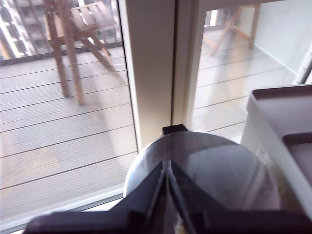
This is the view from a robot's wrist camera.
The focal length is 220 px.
[INFO] camera range to the bin at (272, 122): 51.4 cm
[INFO] camera range to the round table at (229, 166): 44.7 cm
[INFO] the point at (168, 82) distance to camera: 55.6 cm
